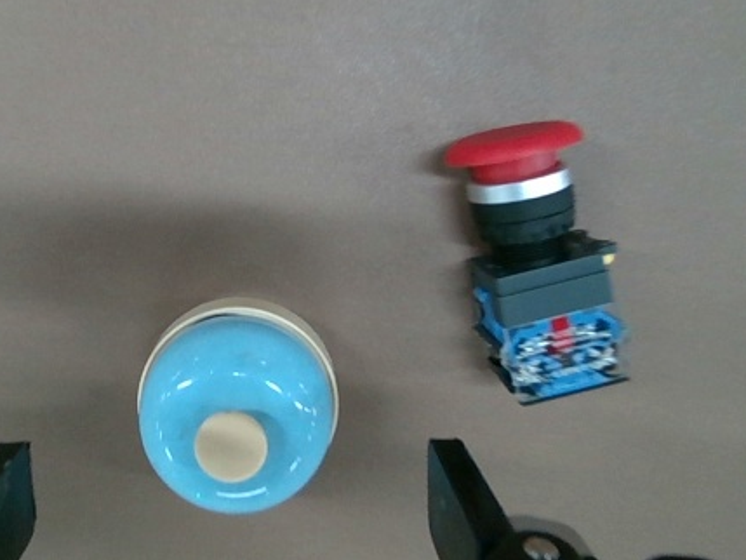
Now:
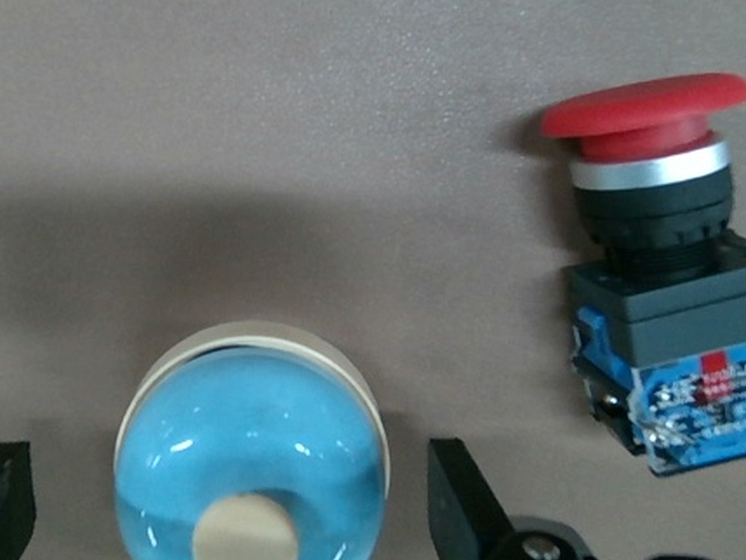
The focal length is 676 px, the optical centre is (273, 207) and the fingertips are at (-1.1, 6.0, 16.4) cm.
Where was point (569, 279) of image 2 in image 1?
[470, 267]
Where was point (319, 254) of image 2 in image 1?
[288, 249]
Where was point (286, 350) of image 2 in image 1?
[262, 317]
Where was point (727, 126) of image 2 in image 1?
[584, 155]
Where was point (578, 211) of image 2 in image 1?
[473, 218]
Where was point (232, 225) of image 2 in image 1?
[223, 226]
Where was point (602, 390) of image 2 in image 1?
[491, 347]
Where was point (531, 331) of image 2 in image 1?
[444, 306]
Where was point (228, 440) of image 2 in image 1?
[220, 378]
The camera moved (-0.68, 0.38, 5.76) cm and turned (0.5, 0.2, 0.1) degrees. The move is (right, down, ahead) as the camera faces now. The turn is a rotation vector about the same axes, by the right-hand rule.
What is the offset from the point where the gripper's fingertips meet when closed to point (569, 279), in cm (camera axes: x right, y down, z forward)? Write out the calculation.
Same point in image 1: (470, 267)
Lens distortion: small
Corrected for the turn = (470, 267) rotated by (-0.5, -0.2, -0.1) degrees = (468, 273)
Disparity in x = 468 - 569 = -101 px
Pixels from centre = 468 - 273 = 195 px
Depth = (focal length × move right - pixels from centre × move ahead) / disparity = (676 × (-0.68) - 195 × 5.76) / (-101) = (-459.68 - 1123.2) / (-101) = -1582.88 / (-101) = 15.7 cm
Right of the camera = (x - centre x) × depth / focal length = (569 - 273) × 15.7 / 676 = 6.9 cm
Down from the camera = (y - centre y) × depth / focal length = (279 - 207) × 15.7 / 676 = 1.7 cm
From the fingertips = (right, down, depth) - fingertips = (6.9, 1.7, 15.7) - (-1.1, 6.0, 16.4) = (8.0, -4.3, -0.7) cm
Between the fingers? no
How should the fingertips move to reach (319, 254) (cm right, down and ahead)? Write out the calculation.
Same point in image 1: (288, 249)
Lens distortion: small
Corrected for the turn = (288, 249) rotated by (-0.5, -0.2, -0.1) degrees = (286, 255)
Disparity in x = 286 - 319 = -33 px
Pixels from centre = 286 - 273 = 13 px
Depth = (focal length × move right - pixels from centre × move ahead) / disparity = (676 × (-0.68) - 13 × 5.76) / (-33) = (-459.68 - 74.88) / (-33) = -534.56 / (-33) = 16.2 cm
Right of the camera = (x - centre x) × depth / focal length = (319 - 273) × 16.2 / 676 = 1.1 cm
Down from the camera = (y - centre y) × depth / focal length = (254 - 207) × 16.2 / 676 = 1.1 cm
From the fingertips = (right, down, depth) - fingertips = (1.1, 1.1, 16.2) - (-1.1, 6.0, 16.4) = (2.2, -4.9, -0.2) cm
Between the fingers? no
